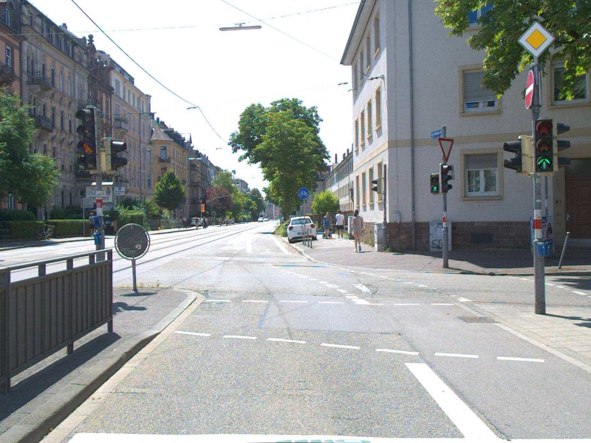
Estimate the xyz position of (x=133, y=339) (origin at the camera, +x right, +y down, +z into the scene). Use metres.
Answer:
(-1.92, 1.33, 7.05)

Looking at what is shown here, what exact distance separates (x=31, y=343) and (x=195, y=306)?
5.29 m

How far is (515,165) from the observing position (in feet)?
32.1

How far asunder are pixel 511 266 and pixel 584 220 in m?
5.62

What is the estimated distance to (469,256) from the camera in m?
20.4

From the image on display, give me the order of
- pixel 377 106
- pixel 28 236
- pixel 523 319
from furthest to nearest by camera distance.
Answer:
pixel 28 236 → pixel 377 106 → pixel 523 319

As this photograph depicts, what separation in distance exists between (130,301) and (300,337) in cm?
402

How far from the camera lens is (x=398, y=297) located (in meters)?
12.0

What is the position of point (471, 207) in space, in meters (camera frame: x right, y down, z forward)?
(6.56, -0.51, 22.31)

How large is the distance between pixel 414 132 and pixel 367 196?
710 cm

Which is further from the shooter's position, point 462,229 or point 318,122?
point 318,122

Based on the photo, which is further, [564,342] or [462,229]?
[462,229]

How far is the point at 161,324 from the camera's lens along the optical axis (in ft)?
27.8

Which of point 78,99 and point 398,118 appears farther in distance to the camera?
point 78,99

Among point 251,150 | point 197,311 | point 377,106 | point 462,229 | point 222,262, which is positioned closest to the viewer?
point 197,311

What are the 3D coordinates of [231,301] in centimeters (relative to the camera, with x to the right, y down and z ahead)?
(-120, 141, 1103)

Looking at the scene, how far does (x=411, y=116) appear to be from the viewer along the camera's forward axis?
2295 cm

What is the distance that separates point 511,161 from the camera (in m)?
9.70

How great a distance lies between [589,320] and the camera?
29.2 feet

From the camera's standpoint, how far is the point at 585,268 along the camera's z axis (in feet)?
52.6

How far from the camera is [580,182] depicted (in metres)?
21.5

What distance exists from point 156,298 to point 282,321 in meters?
3.01

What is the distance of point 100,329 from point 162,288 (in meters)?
4.35
